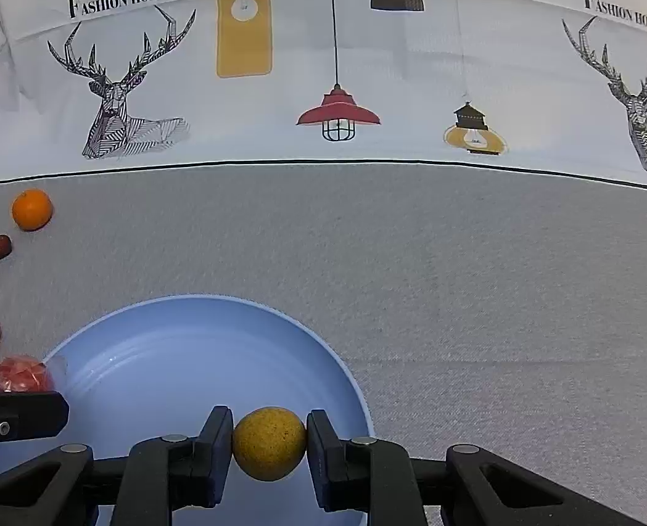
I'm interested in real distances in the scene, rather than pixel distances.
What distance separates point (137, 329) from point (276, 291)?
0.306ft

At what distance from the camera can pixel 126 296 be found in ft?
0.987

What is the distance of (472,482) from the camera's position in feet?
0.247

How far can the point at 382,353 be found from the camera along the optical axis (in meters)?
0.267

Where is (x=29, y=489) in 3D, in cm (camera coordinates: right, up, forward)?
(-5.4, -4.1, 6.5)

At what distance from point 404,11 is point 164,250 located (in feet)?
1.155

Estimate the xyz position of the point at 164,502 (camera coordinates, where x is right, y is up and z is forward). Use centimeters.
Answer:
(-2.6, -3.9, 6.5)

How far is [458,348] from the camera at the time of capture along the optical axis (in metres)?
0.267

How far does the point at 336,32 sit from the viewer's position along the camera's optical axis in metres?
0.453

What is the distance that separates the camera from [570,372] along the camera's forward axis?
0.252m

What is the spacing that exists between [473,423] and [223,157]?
319 mm

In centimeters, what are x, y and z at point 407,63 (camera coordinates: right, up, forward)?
(9.2, 21.1, 45.3)

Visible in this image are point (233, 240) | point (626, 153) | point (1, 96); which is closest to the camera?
point (233, 240)

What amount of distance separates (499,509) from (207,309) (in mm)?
222

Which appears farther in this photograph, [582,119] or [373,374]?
[582,119]

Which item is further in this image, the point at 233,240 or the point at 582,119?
the point at 582,119

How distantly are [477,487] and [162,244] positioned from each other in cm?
31.1

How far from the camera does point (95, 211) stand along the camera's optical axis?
37.4 centimetres

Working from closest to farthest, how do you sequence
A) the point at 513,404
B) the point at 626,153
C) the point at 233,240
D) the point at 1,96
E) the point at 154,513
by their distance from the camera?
the point at 154,513
the point at 513,404
the point at 233,240
the point at 626,153
the point at 1,96

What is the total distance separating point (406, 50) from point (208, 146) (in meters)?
0.230

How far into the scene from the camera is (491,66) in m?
0.448

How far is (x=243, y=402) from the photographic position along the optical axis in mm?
239
